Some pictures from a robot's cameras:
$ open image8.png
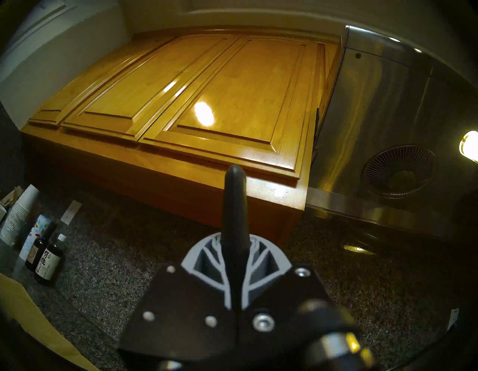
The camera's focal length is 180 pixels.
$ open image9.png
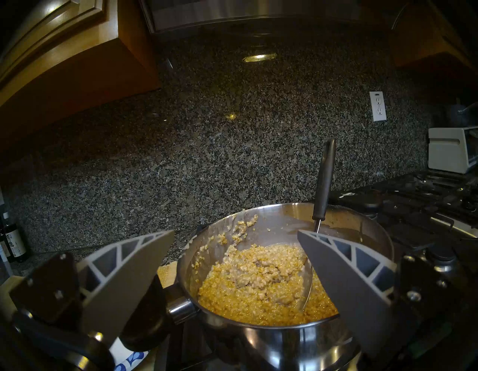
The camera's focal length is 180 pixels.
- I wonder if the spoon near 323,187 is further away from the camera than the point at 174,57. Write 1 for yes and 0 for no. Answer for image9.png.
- 0
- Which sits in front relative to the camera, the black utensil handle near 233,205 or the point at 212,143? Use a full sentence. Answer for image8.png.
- It looks like the black utensil handle near 233,205 is nearer.
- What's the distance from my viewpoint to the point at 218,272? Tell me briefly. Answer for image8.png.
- Around 8.1cm.
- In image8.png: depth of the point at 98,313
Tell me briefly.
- Maybe 47.4cm.
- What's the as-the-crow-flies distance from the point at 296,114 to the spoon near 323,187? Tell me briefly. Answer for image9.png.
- They're about 42.6cm apart.
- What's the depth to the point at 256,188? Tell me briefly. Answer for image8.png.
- It's 37.8cm away.
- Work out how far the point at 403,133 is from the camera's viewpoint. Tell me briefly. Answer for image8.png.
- Its depth is about 35.3cm.
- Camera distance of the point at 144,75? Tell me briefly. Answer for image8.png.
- 68.5cm, roughly.
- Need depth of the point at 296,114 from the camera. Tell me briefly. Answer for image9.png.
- Roughly 58.1cm from the viewpoint.
